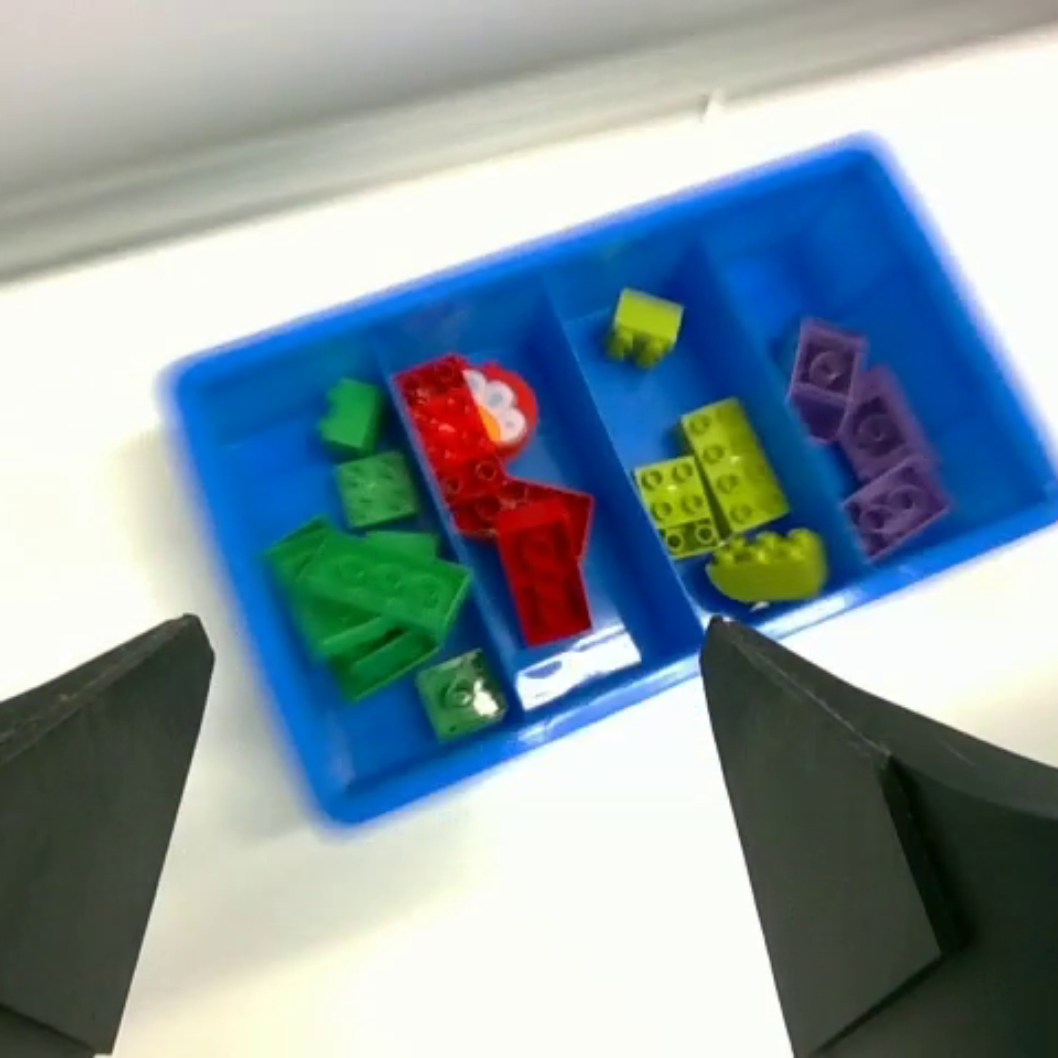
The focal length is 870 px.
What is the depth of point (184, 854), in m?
0.387
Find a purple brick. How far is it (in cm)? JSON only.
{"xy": [891, 508], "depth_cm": 42.0}
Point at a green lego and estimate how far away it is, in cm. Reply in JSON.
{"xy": [743, 486], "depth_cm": 42.2}
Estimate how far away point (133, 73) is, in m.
0.406
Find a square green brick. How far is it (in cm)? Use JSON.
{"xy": [378, 486], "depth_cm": 40.7}
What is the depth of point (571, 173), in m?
0.482
